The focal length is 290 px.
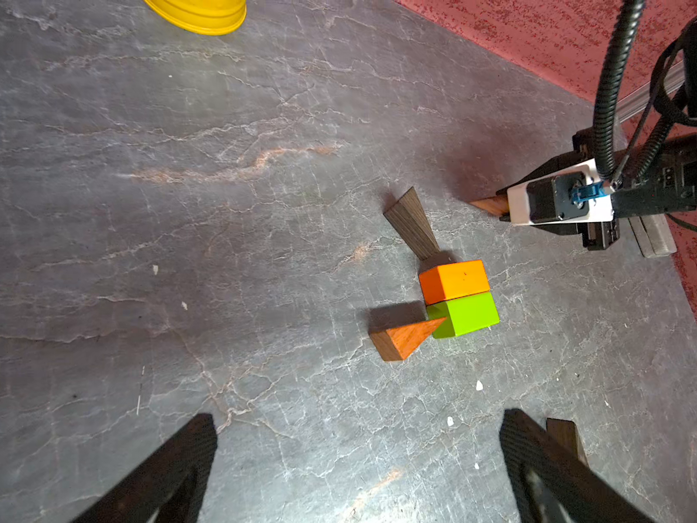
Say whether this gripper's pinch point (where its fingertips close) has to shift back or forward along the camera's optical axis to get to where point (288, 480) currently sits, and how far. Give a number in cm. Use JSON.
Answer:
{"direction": "forward", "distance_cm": 10.1}

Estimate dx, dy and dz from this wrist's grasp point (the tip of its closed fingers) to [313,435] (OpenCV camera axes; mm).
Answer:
(-28, 66, 115)

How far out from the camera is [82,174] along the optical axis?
19.7 centimetres

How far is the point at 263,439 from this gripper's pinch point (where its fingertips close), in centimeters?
13.3

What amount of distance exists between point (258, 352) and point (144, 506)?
0.477ft

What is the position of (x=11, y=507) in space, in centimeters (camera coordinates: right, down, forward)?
(-16.2, 11.1, 14.8)

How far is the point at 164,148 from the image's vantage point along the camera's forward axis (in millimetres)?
223

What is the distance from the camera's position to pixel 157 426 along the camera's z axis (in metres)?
0.18

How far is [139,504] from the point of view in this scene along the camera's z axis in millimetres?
66

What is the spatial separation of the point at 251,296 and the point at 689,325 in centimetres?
77.7

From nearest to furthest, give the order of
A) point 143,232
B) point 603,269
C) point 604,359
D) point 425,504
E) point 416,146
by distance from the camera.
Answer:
point 143,232, point 425,504, point 416,146, point 604,359, point 603,269

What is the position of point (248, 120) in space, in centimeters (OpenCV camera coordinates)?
(-8.7, -11.5, 25.9)

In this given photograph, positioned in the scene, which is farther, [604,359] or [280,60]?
[604,359]

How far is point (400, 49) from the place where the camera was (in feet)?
1.25

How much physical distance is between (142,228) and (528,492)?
239 millimetres

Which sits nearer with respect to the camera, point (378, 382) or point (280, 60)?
point (378, 382)

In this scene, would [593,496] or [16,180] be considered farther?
[16,180]

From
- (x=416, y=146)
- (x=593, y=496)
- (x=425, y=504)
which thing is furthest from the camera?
(x=416, y=146)

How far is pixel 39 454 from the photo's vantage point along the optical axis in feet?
0.51

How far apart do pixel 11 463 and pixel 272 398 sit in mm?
127

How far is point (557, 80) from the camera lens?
1.948 feet

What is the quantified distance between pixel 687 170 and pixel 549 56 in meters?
0.46

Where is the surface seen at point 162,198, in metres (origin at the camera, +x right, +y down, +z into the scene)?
(-0.131, -0.041, 0.213)

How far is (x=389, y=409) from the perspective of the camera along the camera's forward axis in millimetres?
239

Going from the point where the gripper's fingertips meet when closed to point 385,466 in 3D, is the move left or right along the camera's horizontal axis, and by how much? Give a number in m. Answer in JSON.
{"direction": "right", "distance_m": 0.025}

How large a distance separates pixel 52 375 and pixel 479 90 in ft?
1.77

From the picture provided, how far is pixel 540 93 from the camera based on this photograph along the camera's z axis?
20.57 inches
